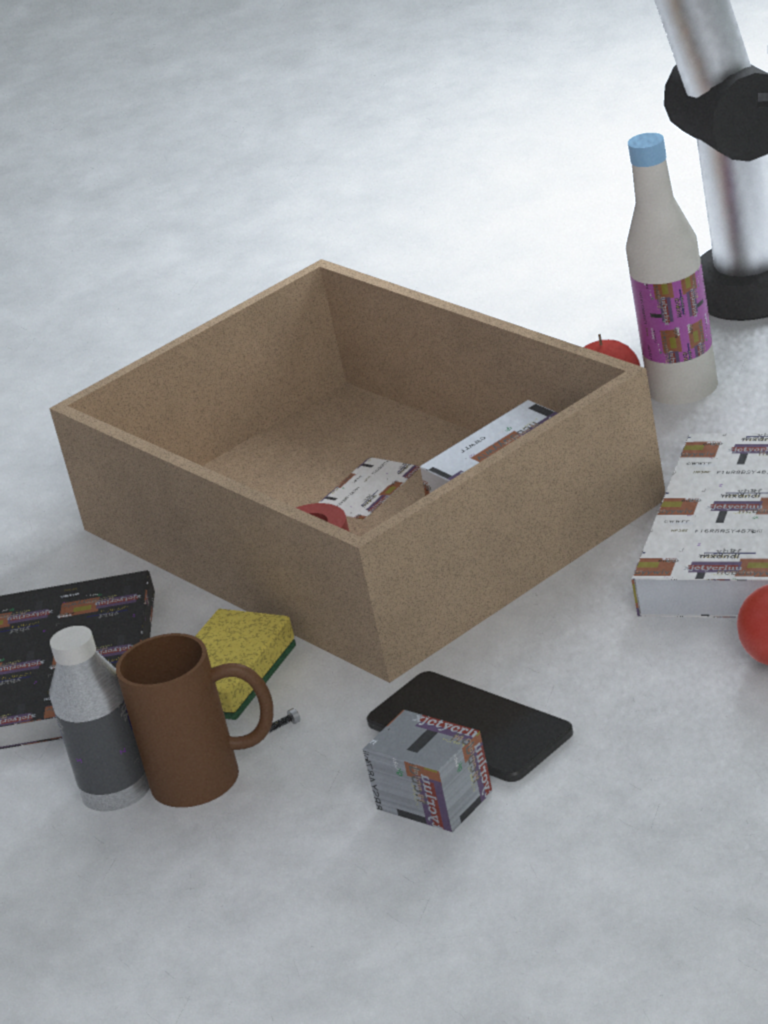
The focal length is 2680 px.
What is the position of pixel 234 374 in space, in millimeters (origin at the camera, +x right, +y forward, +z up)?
(-130, 2321, 119)

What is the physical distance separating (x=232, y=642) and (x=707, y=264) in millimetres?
637

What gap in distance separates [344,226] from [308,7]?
2.166 feet

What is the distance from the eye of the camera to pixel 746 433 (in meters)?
2.136

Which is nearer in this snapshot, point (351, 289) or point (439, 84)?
point (351, 289)

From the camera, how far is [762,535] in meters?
2.004

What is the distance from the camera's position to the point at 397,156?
2831 mm

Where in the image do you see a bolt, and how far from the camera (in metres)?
[286,719], 1.964 metres

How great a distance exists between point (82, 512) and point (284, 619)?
0.295 m

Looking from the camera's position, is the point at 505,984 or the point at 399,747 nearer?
the point at 505,984

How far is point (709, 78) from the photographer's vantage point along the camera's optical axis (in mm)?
2269

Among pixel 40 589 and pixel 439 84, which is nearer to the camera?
pixel 40 589

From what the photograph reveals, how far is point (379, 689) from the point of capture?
1987 millimetres

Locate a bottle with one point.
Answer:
[95, 723]

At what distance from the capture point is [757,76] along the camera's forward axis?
7.435ft

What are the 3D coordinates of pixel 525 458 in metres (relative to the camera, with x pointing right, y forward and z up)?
(0.107, 2.020, 0.040)

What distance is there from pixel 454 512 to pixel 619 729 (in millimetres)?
214

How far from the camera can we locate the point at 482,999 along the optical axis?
65.88 inches

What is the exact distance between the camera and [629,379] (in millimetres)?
2071
